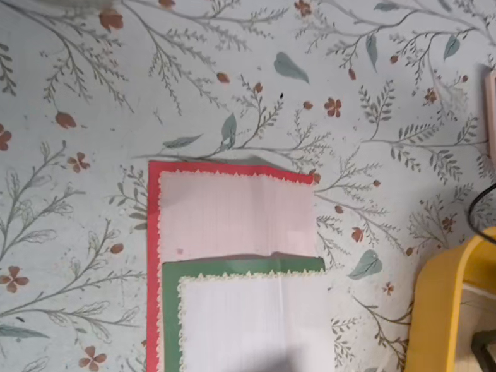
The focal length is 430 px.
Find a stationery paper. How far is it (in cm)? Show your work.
Location: (245, 311)
Edge pixels: (164, 353), (333, 350)
Apparent span = sqrt((333 - 164)^2 + (353 - 350)^2) = 169 px
True span ≈ 12.0 cm
Distance from the camera = focal length * true span / apparent span = 430 * 12.0 / 169 = 30.5 cm
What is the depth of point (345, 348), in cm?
32.5
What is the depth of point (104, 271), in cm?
26.4
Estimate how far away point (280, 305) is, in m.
0.30
